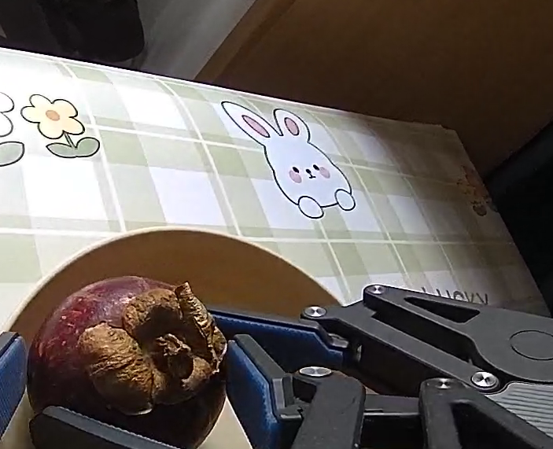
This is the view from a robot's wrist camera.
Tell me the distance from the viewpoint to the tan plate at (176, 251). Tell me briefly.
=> Approximately 22.2 cm.
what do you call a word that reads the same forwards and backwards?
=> A word that reads the same both ways is called a palindrome.
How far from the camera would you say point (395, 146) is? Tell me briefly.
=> The camera is 47.8 cm from point (395, 146).
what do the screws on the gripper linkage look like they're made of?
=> Shiny metal
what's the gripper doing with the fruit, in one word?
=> Grasping
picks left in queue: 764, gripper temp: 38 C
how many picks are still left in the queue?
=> 764 picks
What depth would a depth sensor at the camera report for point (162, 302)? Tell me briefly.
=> Estimated at 14.4 cm.
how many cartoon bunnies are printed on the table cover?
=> Just one
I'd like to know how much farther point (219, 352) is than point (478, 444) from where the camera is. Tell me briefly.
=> Point (219, 352) sits 5.8 cm further back.
